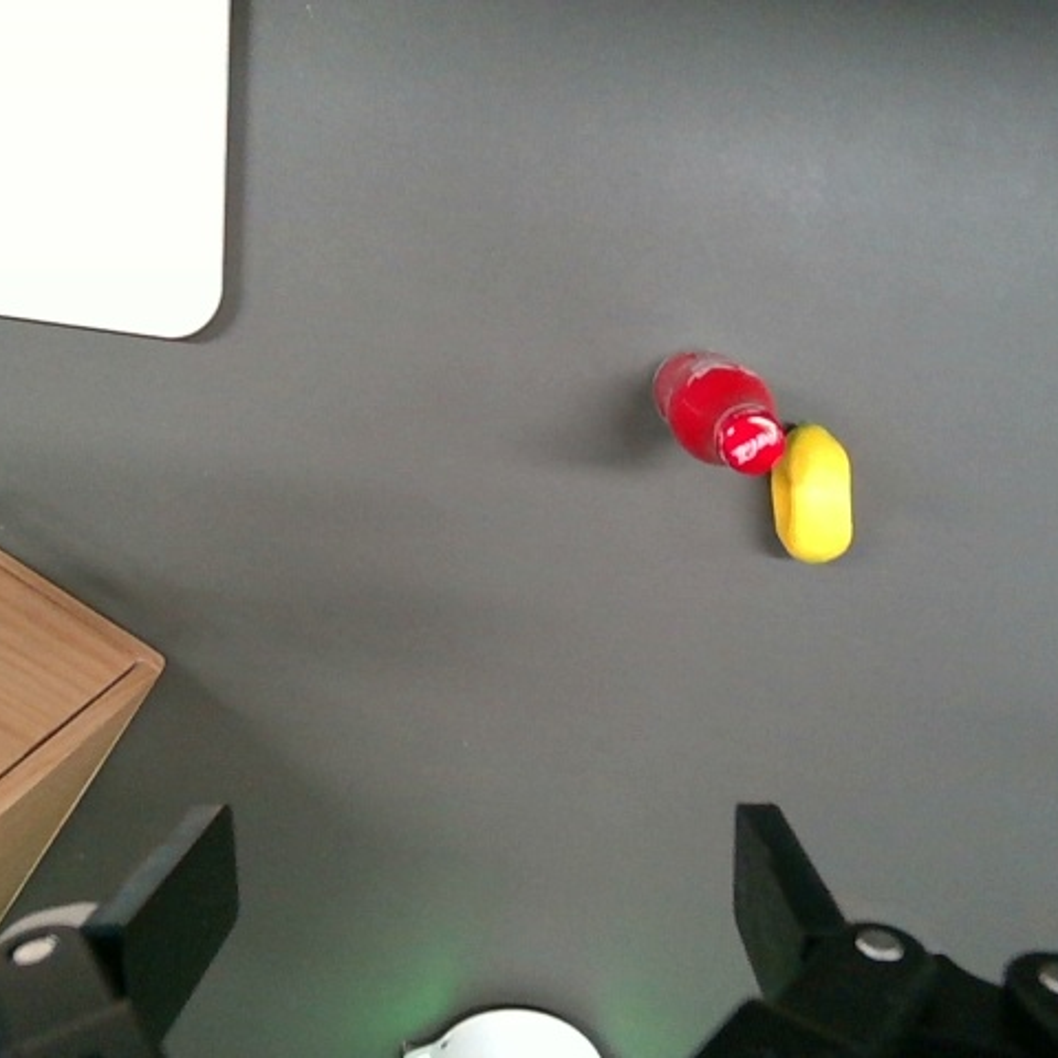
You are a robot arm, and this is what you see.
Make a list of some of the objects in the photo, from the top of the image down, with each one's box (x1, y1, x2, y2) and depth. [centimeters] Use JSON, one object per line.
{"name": "red bottle", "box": [652, 350, 787, 476], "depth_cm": 38.4}
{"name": "yellow mango", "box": [771, 423, 853, 564], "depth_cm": 49.5}

